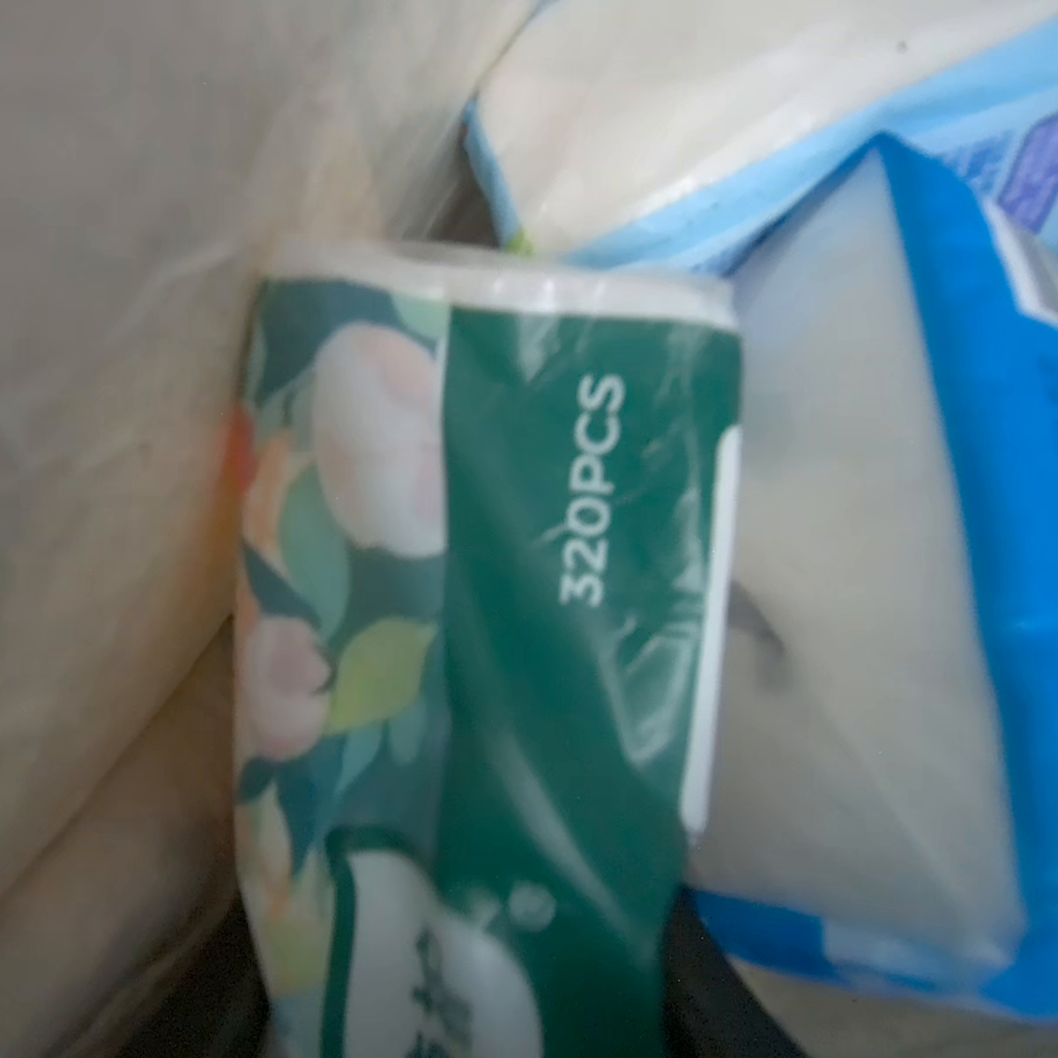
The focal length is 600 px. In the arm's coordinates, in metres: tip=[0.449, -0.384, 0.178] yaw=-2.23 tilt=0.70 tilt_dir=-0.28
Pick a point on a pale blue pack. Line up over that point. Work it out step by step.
Pale blue pack: pixel (1049, 115)
Where the gripper would land: (464, 851)
Gap right in the picture ≈ 0.086 m
Gap up in the picture ≈ 0.095 m
Picture right, in the arm's axes = (cos(yaw), sin(yaw)) = (cos(-2.23), sin(-2.23)) = (-0.612, -0.790)
Picture up, in the arm's axes = (-sin(yaw), cos(yaw)) = (0.790, -0.612)
Move = gap right · picture right + gap up · picture up = 0.086 · (-0.612, -0.790) + 0.095 · (0.790, -0.612) = (0.022, -0.126) m
Goal = tip + move = (0.449, -0.384) + (0.022, -0.126) = (0.471, -0.510) m
Distance to move = √(0.022² + (-0.126)²) = 0.128 m
Lined up before the move (within 0.02 m)? 0.128 ≥ 0.02, so no
